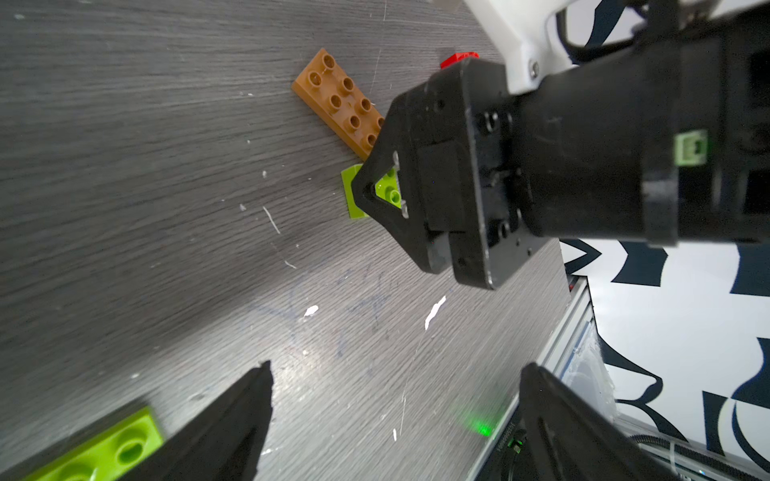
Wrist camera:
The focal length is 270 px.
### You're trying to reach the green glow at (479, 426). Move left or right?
It's right for the green glow at (479, 426).

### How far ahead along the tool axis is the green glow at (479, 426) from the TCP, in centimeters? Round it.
It's 9 cm.

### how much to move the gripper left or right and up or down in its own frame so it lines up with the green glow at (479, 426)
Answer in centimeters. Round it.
It's 9 cm to the right and 19 cm down in the gripper's frame.

